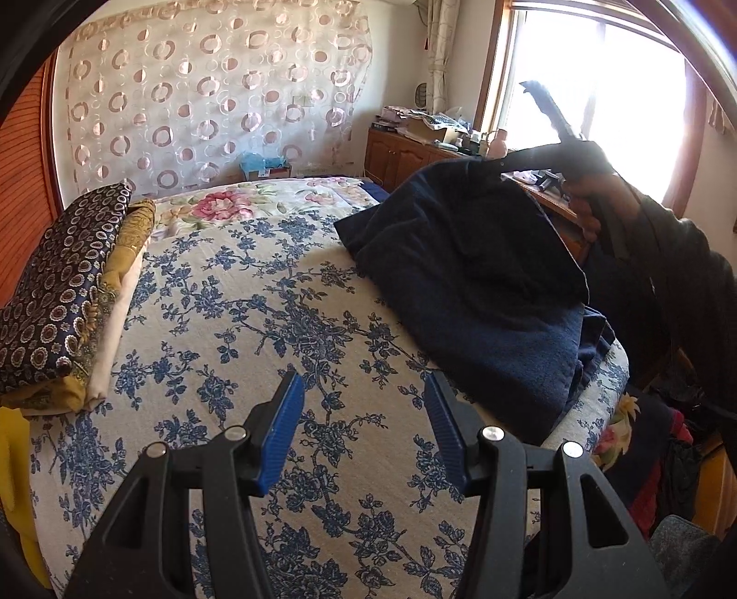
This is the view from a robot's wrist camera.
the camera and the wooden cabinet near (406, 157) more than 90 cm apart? yep
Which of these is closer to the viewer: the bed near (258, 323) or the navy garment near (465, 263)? the bed
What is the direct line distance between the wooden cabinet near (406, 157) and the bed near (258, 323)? 184.8 cm
